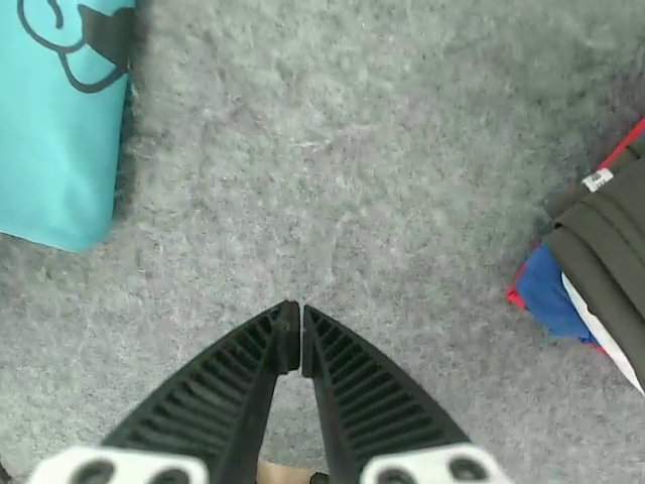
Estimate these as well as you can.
Question: Tell me the distance between the camera and the blue shirt located at [553, 300]. Round it. Use a full sentence.
Answer: In this image, the depth of the blue shirt located at [553, 300] is roughly 22 cm.

Question: Is pixel [19, 35] further back in the scene than pixel [422, 406]? Answer yes or no.
Answer: Yes.

Question: Can you tell if pixel [533, 318] is more than 16 cm away from the camera? Answer yes or no.
Answer: Yes.

Question: Depth to pixel [562, 266], please. Round it. Use a full sentence.
Answer: The range from the camera to pixel [562, 266] is 18 cm.

